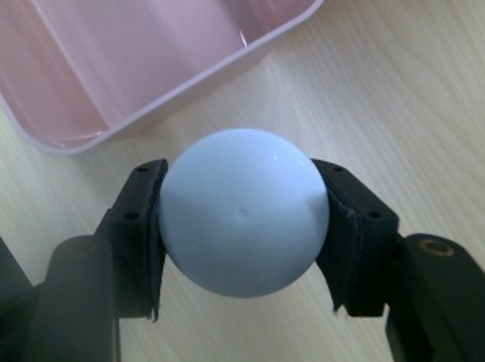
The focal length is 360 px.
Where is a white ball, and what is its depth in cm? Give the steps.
Position in the image: (242, 206)
Endpoints: (159, 212), (327, 212)
Size in the image = 327 - 159 = 168 px
Actual size: about 4.1 cm
Distance = focal length * actual size / size in the image = 360 * 4.1 / 168 = 8.8 cm
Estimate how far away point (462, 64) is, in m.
0.276
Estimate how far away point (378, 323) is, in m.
0.299
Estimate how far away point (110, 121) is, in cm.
28.4
